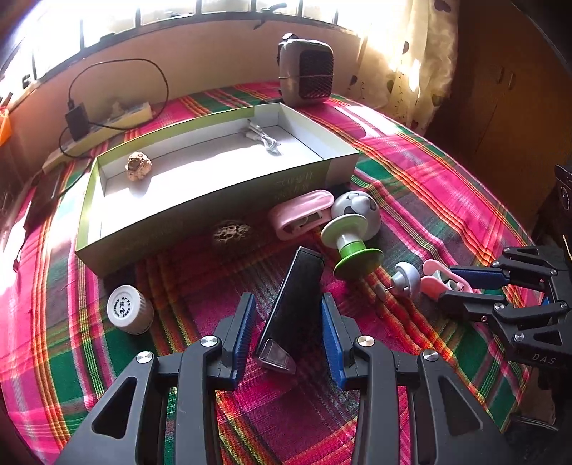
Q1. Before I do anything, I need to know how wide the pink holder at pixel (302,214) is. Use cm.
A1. 2.5 cm

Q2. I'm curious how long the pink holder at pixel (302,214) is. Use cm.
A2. 4.8 cm

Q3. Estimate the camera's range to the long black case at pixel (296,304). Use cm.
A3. 10.8 cm

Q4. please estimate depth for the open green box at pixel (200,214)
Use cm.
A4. 13.9 cm

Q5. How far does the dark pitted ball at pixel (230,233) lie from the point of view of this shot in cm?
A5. 12.9 cm

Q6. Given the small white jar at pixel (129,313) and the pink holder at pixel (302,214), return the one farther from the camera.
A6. The pink holder

